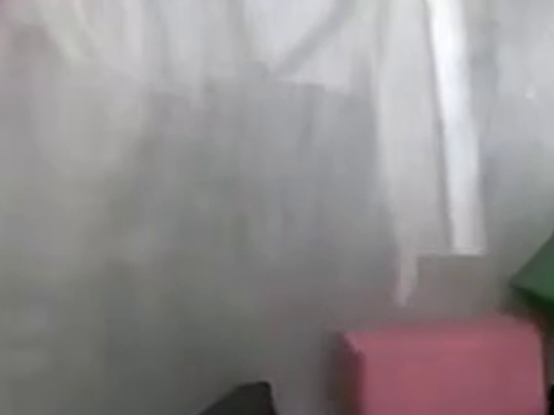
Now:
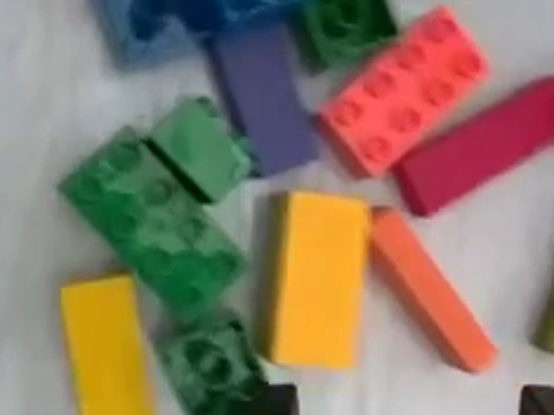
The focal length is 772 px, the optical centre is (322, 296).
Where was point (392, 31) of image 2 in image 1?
out of view
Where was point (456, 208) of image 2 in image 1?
out of view
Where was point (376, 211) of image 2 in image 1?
out of view
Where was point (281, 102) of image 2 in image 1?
out of view
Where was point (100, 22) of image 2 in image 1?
out of view
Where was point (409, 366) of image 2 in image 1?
out of view
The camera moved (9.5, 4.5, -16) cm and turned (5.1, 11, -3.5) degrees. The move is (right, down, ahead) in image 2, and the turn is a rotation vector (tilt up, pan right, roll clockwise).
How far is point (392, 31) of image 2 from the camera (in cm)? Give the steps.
Match in image 1: out of view, so can't triangulate
Depth by eye ≈ 27.5 cm
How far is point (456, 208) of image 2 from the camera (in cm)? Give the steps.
Match in image 1: out of view, so can't triangulate
Depth by eye ≈ 31.1 cm
